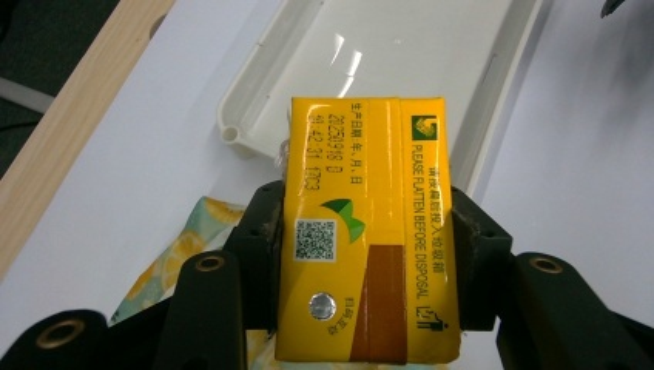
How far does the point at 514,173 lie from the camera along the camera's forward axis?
271 millimetres

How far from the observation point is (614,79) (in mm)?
283

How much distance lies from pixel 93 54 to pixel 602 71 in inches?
20.33

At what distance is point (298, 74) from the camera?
1.036 ft

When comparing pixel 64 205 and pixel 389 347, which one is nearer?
pixel 389 347

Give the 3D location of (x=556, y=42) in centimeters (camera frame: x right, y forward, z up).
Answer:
(20.5, 29.7, 12.8)

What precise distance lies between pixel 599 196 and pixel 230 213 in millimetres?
277

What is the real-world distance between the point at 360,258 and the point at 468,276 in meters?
0.025

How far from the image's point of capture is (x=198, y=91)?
32.6 centimetres

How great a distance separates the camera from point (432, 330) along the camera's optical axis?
0.076 meters

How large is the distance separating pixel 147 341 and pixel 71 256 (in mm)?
302

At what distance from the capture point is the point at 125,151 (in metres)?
0.316

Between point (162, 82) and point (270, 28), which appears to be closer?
point (270, 28)

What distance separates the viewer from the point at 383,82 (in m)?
0.304

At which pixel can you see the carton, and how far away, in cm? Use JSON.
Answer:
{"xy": [367, 232], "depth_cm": 8.3}

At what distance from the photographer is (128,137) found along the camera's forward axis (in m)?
0.320

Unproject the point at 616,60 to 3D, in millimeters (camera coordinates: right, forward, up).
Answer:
(249, 287, 107)

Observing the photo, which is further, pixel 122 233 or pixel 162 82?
pixel 162 82
